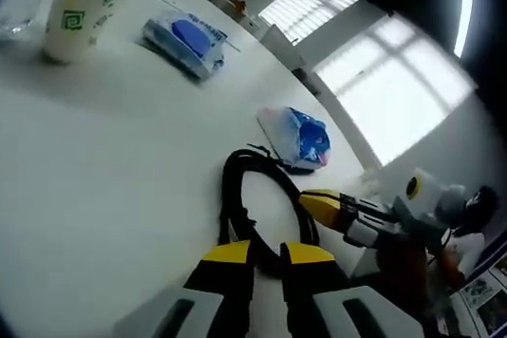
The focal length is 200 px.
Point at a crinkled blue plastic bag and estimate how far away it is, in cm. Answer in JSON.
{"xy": [298, 138], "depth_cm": 27.6}
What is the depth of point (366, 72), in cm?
220.3
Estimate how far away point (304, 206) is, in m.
0.225
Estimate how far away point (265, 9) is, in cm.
360.7
